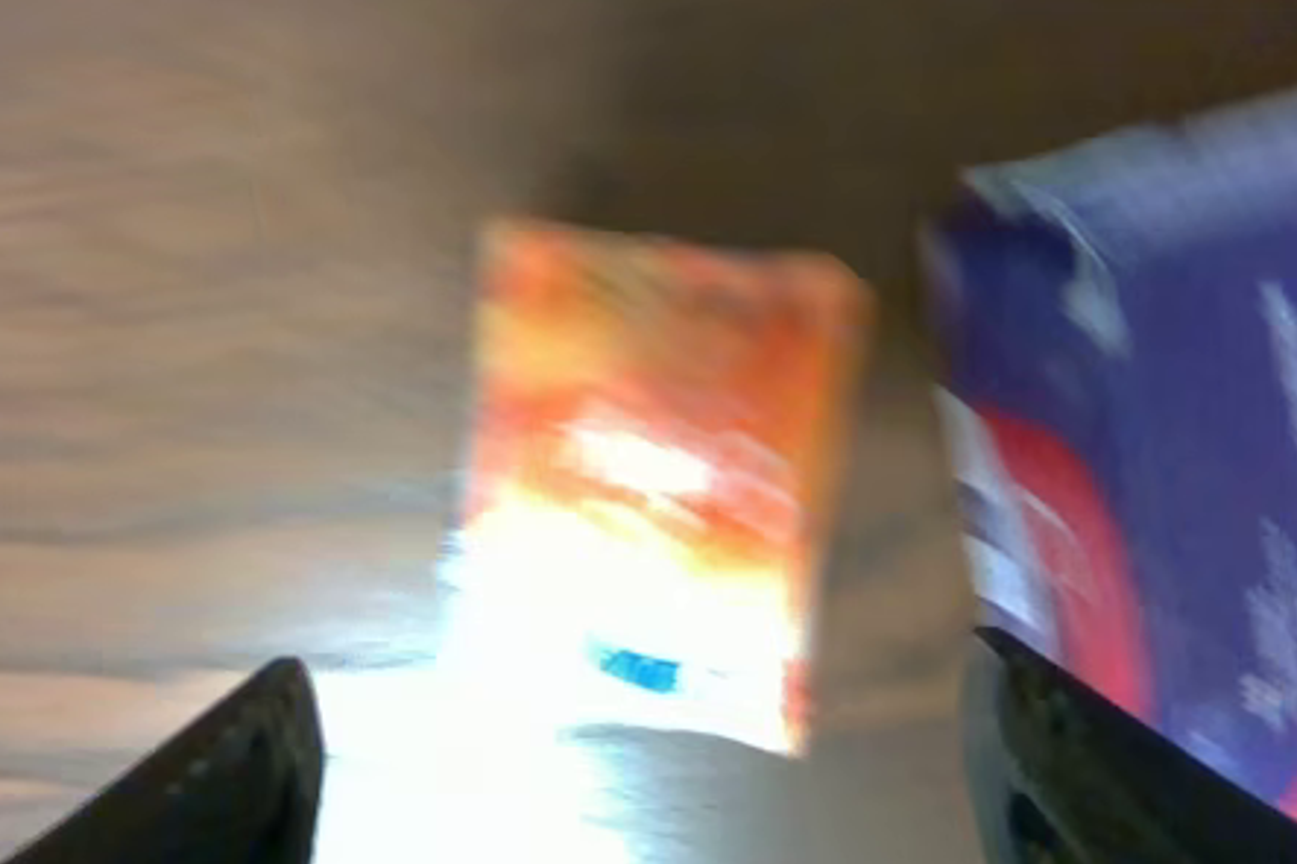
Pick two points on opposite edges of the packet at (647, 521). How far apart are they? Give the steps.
Actual size ≈ 7.0 cm
Opposite edges: (624, 721), (680, 244)
Size in pixels = √((680 - 624)² + (721 - 244)²) = 480 px
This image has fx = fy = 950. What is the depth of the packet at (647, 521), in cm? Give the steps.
Depth = focal length · actual size / size in pixels = 950 · 7.0 / 480 = 13.9 cm
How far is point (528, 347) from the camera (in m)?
0.139
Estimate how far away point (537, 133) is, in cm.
16.3
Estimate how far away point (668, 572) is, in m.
0.137
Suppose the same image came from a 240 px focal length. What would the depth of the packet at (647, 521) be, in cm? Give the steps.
Depth = focal length · actual size / size in pixels = 240 · 7.0 / 480 = 3.5 cm
